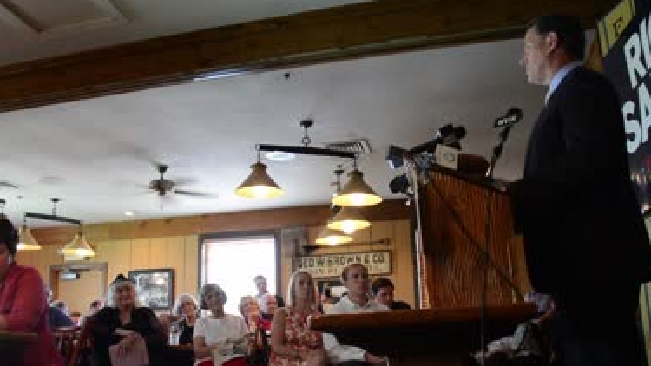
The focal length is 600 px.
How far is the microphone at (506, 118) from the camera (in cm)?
131.2
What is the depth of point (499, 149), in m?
1.33
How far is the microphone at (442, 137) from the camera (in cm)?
146.1
